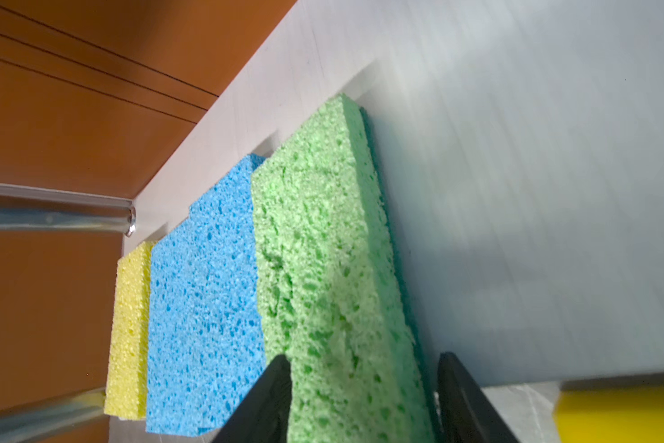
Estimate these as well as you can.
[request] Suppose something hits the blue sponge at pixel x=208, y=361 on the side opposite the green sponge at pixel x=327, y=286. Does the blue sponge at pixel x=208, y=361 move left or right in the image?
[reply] Right
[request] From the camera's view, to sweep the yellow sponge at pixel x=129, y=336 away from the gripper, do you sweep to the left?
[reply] Yes
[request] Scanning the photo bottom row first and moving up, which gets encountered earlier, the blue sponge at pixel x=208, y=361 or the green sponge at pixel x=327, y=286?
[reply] The blue sponge
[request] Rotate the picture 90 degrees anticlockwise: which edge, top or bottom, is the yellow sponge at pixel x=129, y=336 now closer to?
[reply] Bottom
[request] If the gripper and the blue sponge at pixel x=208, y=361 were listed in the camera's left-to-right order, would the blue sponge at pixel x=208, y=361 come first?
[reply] Yes
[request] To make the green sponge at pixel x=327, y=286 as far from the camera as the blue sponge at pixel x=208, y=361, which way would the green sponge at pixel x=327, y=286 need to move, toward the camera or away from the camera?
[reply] Away from the camera
